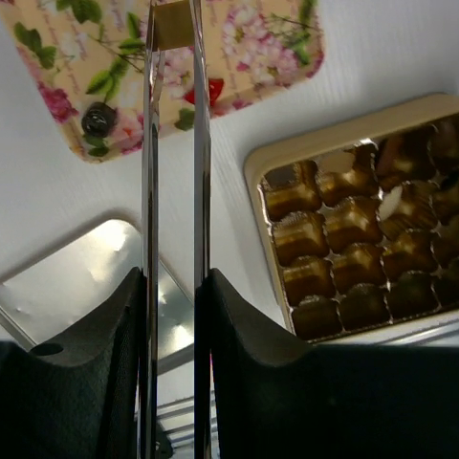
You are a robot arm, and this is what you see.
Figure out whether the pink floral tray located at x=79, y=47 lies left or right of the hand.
left

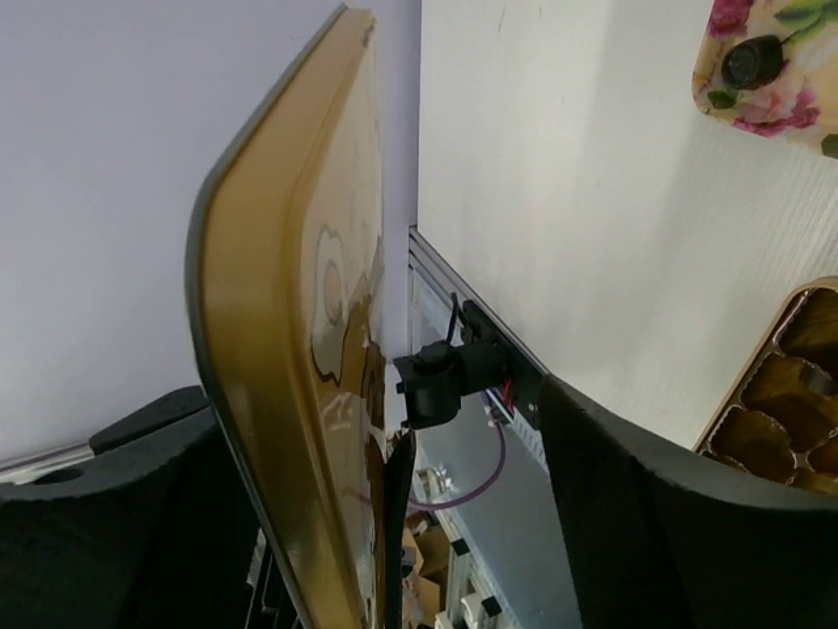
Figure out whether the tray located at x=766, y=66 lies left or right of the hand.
right

